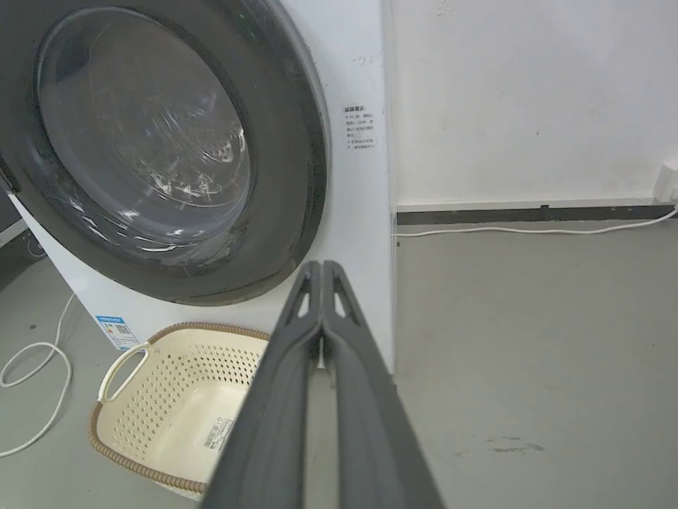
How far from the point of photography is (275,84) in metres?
0.32

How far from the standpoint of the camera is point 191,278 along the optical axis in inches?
19.56

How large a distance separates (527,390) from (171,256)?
2.065 feet

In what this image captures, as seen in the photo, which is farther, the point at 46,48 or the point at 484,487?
the point at 484,487

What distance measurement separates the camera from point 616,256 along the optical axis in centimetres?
84.7

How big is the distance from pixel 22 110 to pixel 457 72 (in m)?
0.82

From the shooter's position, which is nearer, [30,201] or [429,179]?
[30,201]

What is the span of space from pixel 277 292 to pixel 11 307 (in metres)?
1.01

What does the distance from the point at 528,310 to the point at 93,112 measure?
85.5 centimetres

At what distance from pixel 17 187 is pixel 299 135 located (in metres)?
0.45

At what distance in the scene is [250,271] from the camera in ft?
1.52

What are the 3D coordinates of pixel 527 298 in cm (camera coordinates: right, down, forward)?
(40.8, 9.6, 78.3)

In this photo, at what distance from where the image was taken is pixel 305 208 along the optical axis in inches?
15.06

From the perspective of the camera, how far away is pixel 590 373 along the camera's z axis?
62.9 centimetres

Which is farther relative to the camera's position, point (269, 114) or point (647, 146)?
point (647, 146)

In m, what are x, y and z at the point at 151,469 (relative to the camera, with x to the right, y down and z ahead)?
(-0.235, 0.271, 0.413)

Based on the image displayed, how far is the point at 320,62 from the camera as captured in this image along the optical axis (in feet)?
1.11

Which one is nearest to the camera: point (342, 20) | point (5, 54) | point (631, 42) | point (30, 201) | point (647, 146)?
point (342, 20)

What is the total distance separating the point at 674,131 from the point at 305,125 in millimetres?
952

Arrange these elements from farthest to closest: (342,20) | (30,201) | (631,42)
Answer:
(631,42) → (30,201) → (342,20)

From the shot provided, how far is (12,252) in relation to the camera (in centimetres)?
115.6

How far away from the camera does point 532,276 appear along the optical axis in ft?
2.73

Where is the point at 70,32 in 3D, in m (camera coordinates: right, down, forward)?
(-0.305, -0.253, 0.358)
